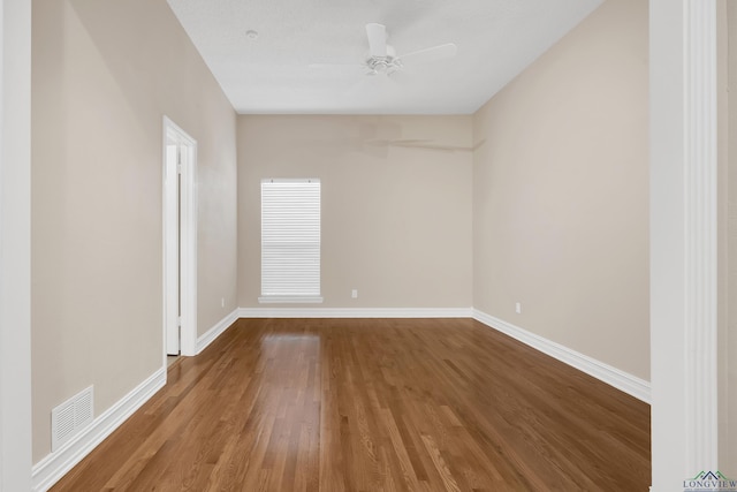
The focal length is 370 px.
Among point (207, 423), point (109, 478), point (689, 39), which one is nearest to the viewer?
point (689, 39)

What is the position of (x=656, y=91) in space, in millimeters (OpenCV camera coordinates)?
(909, -486, 1166)

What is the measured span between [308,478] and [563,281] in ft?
10.2

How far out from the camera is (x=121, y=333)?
250 centimetres

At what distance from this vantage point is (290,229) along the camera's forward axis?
20.4 feet

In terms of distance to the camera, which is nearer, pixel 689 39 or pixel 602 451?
pixel 689 39

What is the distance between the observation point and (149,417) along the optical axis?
2.50m

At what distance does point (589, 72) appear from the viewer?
3412 millimetres

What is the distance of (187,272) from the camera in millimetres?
3916

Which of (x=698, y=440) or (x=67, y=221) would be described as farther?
(x=67, y=221)

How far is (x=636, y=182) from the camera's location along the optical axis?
2889mm

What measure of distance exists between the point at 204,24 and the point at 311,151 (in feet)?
8.98

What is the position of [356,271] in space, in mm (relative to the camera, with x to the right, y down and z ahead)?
(-202, 424, 6191)

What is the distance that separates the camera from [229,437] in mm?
2209

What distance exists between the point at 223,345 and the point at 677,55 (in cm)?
454

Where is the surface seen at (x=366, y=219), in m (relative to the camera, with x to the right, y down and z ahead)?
(-0.03, -0.44, 6.21)

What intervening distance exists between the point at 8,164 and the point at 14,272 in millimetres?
370

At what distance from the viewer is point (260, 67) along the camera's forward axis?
4465mm

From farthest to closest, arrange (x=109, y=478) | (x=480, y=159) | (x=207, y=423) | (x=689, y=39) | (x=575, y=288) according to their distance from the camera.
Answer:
1. (x=480, y=159)
2. (x=575, y=288)
3. (x=207, y=423)
4. (x=109, y=478)
5. (x=689, y=39)

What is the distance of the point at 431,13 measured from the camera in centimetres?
343

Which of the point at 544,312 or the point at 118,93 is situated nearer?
the point at 118,93

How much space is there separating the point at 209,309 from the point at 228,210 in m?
1.68

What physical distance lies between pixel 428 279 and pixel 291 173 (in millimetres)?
2899
